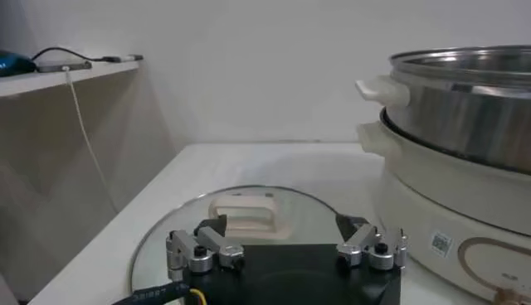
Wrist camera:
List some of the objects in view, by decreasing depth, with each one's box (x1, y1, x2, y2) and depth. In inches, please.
1. dark flat device: [37, 61, 92, 73]; 18.3 in
2. glass pot lid: [129, 186, 343, 290]; 13.2 in
3. white electric cooker: [358, 119, 531, 304]; 9.9 in
4. stainless steel steamer pot: [356, 46, 531, 174]; 8.4 in

